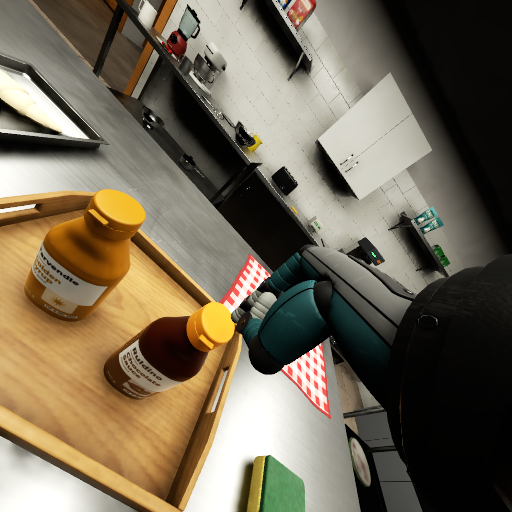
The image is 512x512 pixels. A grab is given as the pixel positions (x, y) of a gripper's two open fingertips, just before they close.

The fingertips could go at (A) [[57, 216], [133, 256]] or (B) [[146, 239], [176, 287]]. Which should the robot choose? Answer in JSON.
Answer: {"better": "A", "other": "finger_hits_object"}

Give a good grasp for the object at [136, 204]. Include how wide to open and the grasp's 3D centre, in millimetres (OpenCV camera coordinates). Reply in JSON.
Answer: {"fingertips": [[49, 208], [147, 253]], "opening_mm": 73, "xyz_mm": [-132, -19, 161]}

